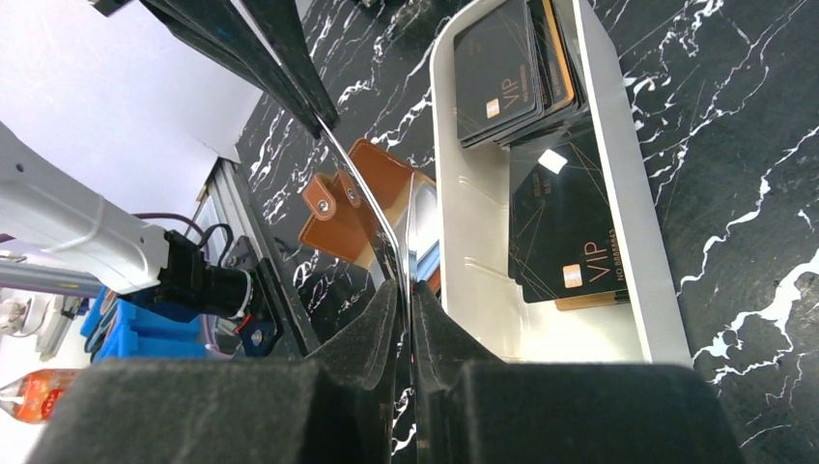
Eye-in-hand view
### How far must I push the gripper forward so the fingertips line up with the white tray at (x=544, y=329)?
roughly 45 mm

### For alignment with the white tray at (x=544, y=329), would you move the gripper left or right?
right

